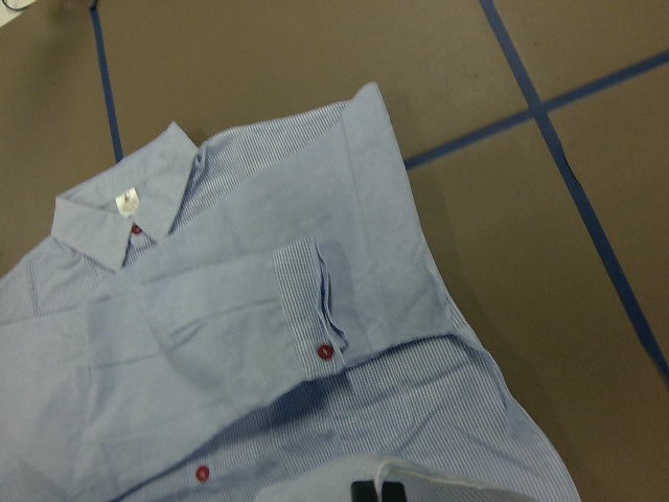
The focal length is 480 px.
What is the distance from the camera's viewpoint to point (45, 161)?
0.551 meters

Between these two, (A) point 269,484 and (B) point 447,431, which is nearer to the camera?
(B) point 447,431

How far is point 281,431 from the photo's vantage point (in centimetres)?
39.8

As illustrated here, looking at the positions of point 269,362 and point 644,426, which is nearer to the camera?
point 644,426

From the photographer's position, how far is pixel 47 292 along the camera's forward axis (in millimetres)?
505

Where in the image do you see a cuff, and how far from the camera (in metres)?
(303,304), 0.419 metres

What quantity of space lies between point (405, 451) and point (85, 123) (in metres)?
0.480

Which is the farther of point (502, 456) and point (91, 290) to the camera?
point (91, 290)

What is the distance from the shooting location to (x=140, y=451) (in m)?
0.430

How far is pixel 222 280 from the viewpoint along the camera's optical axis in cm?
42.9

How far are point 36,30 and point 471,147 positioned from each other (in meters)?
0.564

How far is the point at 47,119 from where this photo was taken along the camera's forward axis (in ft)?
1.853

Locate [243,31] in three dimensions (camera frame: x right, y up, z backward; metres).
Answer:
(-0.097, 0.228, -0.506)

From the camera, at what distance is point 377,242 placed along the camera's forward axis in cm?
40.9

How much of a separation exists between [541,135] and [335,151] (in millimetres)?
174

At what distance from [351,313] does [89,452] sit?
0.280 meters

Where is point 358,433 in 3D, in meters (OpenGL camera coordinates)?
(0.018, -0.145, -0.382)

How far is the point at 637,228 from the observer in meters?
0.355
